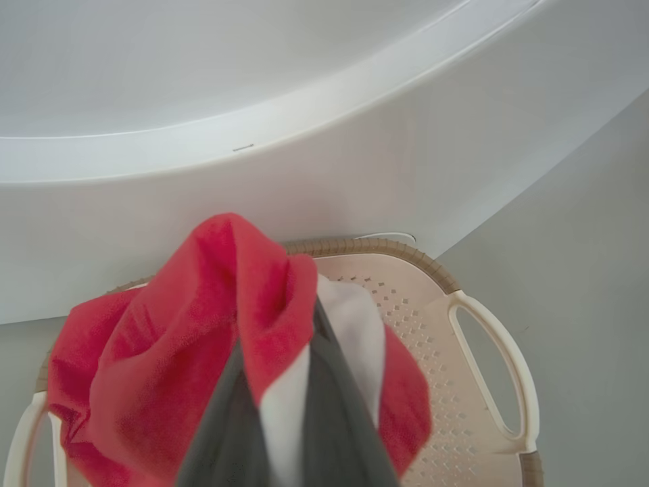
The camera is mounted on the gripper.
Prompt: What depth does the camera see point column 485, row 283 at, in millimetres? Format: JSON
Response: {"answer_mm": 460}

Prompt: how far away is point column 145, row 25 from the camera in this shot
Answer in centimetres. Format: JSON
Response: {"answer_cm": 10.9}

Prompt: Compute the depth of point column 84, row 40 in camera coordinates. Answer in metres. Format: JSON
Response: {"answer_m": 0.106}

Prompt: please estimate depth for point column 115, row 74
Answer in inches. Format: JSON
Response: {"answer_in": 4.8}

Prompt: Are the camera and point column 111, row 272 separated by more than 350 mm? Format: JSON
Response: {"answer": false}

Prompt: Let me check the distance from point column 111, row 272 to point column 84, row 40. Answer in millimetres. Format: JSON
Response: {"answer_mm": 173}

